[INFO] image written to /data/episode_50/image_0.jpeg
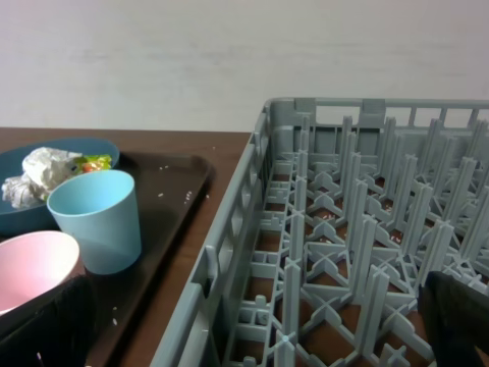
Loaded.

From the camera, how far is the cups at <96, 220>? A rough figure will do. 28 cm or so.
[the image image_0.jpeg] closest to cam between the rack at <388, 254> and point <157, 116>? That's the rack at <388, 254>.
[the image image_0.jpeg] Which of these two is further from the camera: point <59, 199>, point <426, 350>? Farther: point <59, 199>
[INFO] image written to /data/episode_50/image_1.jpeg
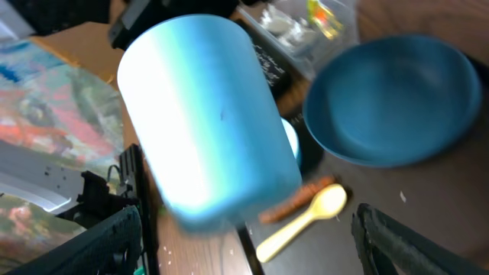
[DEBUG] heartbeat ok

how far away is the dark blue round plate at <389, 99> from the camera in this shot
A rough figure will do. Approximately 36 cm.
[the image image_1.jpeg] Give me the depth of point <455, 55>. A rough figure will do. 30 cm or so.
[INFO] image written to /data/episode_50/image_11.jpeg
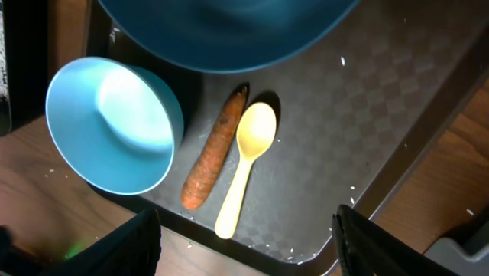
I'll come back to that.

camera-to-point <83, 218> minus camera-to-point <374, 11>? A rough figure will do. Around 15 cm deeper.
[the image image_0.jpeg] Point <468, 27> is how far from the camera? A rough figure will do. Its depth is about 48 cm.
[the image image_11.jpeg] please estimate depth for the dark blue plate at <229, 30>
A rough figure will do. About 20 cm from the camera.
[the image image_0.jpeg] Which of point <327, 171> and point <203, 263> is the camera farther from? Point <327, 171> is farther.
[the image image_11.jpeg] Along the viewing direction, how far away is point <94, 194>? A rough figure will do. Depth: 30 cm.
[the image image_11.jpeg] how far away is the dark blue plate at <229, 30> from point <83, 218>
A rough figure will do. Somewhere around 30 cm.
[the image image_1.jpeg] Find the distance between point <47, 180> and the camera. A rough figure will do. Depth: 39 cm.
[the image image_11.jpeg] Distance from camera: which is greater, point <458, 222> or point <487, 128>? Probably point <458, 222>.
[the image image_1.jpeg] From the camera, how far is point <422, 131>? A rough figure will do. Around 32 cm.
